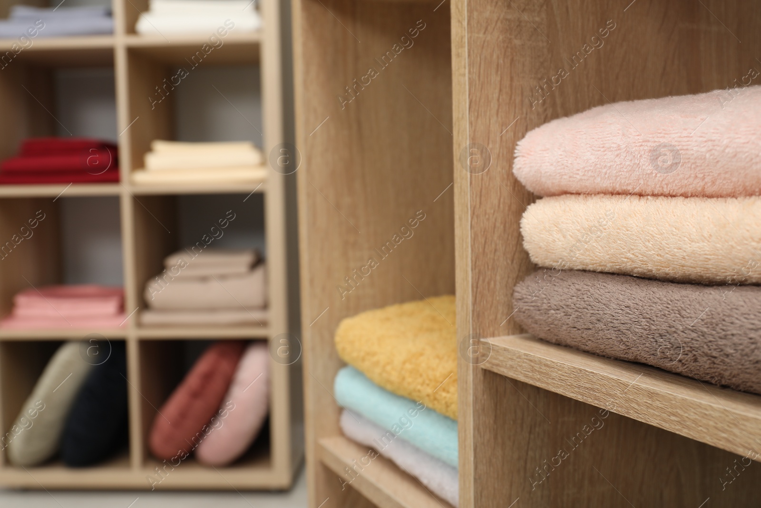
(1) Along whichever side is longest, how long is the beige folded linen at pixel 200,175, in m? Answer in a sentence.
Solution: At its longest, the beige folded linen at pixel 200,175 measures roughly 0.333 m.
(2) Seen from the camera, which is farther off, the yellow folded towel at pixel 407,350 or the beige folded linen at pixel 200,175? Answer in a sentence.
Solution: Checking the yellow folded towel at pixel 407,350 against the beige folded linen at pixel 200,175, the farther from the camera turns out to be the beige folded linen.
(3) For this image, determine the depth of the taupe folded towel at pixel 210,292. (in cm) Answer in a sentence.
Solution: Measured from the camera, the taupe folded towel at pixel 210,292 is 214.0 cm away.
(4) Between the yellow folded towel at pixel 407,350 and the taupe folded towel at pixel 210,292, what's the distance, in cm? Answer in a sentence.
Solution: Between the yellow folded towel at pixel 407,350 and the taupe folded towel at pixel 210,292, the distance is 91.7 cm.
